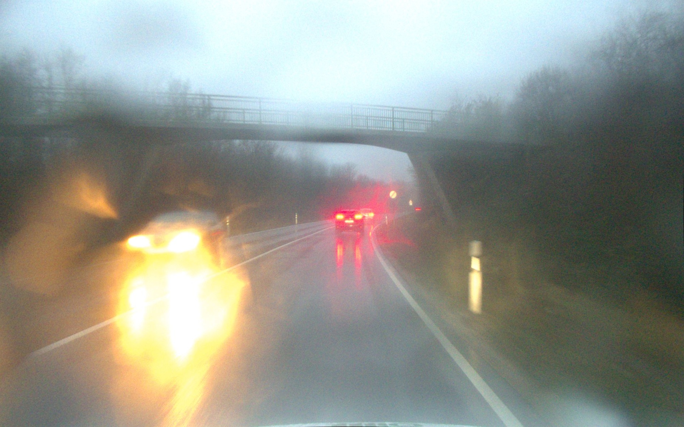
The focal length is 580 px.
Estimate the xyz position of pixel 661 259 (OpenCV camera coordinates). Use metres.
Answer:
(6.36, 0.96, 11.67)

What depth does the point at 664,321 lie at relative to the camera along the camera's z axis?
7263 millimetres

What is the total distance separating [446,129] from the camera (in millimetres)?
32712

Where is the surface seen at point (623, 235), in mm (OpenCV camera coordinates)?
(6457, 559, 13470)

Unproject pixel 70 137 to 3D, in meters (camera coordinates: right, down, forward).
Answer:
(-12.55, -3.13, 26.07)

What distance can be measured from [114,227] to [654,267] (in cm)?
2253

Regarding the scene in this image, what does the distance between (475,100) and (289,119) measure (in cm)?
1944

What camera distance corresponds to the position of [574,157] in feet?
52.3

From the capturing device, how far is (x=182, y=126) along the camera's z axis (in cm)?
2671

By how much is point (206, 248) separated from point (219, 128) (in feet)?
40.4

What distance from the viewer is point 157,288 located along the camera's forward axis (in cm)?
1585

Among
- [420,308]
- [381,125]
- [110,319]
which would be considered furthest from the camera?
[381,125]

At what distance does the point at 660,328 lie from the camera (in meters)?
7.52

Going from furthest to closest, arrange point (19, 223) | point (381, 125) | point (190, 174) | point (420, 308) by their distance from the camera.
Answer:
point (190, 174) → point (381, 125) → point (19, 223) → point (420, 308)

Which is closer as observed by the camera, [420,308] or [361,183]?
[420,308]

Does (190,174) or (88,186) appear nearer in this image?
(88,186)

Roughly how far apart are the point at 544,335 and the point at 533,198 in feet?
47.9

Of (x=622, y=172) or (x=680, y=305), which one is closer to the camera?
(x=680, y=305)

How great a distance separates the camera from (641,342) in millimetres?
7124

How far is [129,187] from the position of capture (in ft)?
88.6

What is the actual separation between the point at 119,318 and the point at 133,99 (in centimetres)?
1996

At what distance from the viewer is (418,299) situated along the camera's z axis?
9.94m

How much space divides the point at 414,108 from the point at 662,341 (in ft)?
84.2
